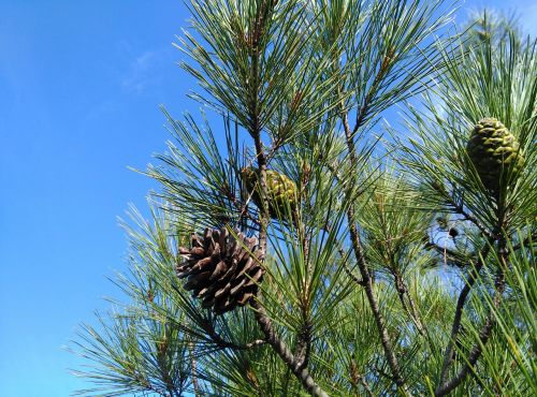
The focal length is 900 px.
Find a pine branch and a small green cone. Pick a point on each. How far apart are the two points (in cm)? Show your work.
Pine branch: at (460, 310), depth ≈ 78.3 cm
Small green cone: at (494, 153), depth ≈ 72.5 cm
Offset across the image ≈ 13.4 cm
Depth offset = 78.3 - 72.5 = 5.8 cm
Total distance = √(offset across the image² + depth offset²) = √(13.4² + 5.8²) = 14.6 cm
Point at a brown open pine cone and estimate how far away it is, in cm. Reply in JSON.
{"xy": [221, 269], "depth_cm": 73.9}
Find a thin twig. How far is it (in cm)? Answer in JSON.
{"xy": [365, 271], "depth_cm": 87.4}
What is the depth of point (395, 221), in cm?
110.4
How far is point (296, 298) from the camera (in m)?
0.73
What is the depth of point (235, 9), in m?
0.81
